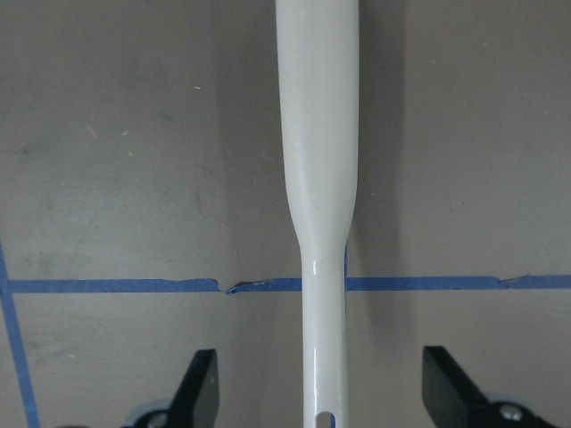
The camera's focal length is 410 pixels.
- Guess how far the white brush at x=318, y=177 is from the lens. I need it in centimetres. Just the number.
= 20.8
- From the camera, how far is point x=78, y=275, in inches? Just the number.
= 11.4
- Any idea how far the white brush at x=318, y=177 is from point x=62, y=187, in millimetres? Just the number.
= 176
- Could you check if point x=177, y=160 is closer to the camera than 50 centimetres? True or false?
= true
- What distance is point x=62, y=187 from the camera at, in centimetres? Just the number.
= 27.2
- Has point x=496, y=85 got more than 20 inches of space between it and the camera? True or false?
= false
